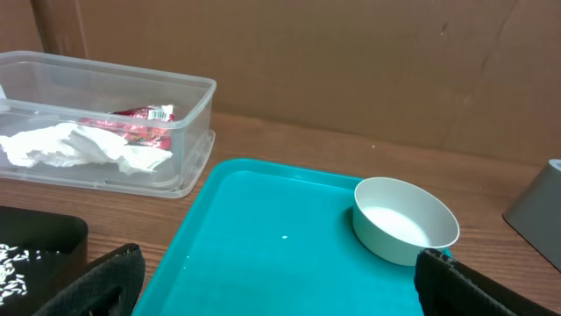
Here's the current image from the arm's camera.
axial distance tip to the tray @ (267, 257)	6.0 inches
the tray @ (267, 257) L/R	left
L/R of the red snack wrapper @ (141, 135) w.r.t. gripper	left
tool tip to the red snack wrapper @ (141, 135) along axis	9.0 inches
